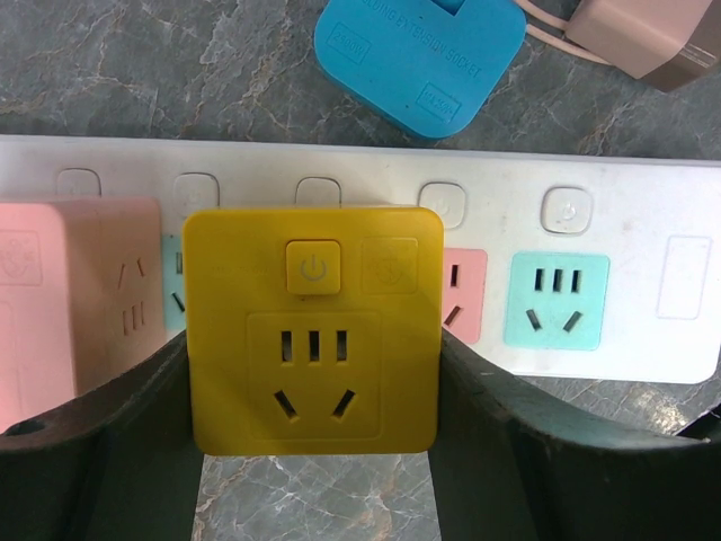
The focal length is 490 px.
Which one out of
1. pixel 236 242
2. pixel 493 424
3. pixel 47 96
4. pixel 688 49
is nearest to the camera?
pixel 493 424

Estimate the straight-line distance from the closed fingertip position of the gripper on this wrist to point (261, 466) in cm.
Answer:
9.9

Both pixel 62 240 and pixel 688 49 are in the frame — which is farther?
pixel 688 49

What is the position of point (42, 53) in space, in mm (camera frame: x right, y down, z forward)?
(-125, -85, 181)

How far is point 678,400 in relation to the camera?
215 millimetres

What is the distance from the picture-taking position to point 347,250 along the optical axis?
0.108 meters

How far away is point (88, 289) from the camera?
118mm

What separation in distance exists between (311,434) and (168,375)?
0.037m

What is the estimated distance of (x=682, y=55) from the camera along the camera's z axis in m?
0.163

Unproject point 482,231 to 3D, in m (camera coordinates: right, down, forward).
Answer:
(0.041, -0.013, 0.168)

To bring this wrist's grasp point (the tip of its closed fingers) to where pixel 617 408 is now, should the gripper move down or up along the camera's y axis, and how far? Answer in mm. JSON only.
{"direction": "down", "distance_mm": 40}

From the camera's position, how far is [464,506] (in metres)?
0.102

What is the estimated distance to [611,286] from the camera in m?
0.173

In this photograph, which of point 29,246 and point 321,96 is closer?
point 29,246

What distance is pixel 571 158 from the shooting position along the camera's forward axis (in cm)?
16.9

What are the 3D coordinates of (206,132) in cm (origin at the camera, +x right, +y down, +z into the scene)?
(-6.1, -5.5, 18.9)

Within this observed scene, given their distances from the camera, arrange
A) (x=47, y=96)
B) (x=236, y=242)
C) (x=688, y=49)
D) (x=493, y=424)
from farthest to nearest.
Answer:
(x=47, y=96)
(x=688, y=49)
(x=236, y=242)
(x=493, y=424)

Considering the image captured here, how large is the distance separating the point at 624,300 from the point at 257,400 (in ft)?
0.433

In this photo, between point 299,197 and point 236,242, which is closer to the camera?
point 236,242

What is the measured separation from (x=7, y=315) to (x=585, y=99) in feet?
0.668

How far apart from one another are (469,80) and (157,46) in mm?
119

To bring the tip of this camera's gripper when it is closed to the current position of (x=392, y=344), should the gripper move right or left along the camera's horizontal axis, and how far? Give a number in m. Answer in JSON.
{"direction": "right", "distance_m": 0.021}

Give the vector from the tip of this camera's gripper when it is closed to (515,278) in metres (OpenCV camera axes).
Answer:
(0.066, -0.016, 0.023)

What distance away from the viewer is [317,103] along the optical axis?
7.43 inches

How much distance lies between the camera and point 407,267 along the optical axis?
4.32 inches

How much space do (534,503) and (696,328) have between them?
142 mm

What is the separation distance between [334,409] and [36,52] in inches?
7.17
